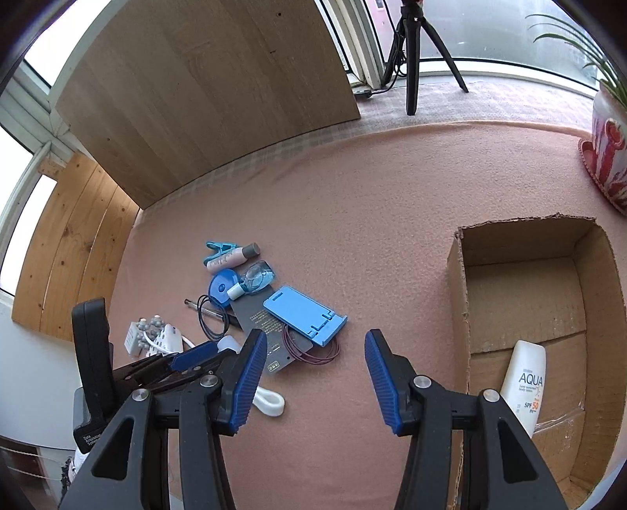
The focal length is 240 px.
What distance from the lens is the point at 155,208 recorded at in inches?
18.19

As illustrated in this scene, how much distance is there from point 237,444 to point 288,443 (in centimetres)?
6.5

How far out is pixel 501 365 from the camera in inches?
5.80

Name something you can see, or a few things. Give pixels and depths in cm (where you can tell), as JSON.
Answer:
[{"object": "wooden board", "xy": [204, 86], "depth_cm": 26.3}, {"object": "tripod", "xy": [412, 51]}, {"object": "white sunscreen bottle", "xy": [523, 386]}, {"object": "cardboard box", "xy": [463, 283], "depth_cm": 13.2}]

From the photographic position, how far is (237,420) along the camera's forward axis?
0.064m

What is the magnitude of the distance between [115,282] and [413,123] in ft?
2.227

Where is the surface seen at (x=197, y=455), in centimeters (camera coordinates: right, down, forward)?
(-3.0, 4.6, 4.3)

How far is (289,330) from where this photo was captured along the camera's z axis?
218 mm

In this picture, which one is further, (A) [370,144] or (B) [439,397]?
(A) [370,144]

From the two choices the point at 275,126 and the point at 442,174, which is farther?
the point at 275,126

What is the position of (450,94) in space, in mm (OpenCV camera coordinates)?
(230, -302, 279)

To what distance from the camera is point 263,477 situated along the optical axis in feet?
0.602

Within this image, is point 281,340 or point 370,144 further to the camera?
point 370,144

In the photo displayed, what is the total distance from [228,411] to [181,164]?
0.479 m

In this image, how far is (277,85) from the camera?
0.274 m

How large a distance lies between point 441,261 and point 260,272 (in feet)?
0.605

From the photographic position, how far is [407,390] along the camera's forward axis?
67 mm

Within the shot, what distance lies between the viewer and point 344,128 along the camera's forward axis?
0.321 meters
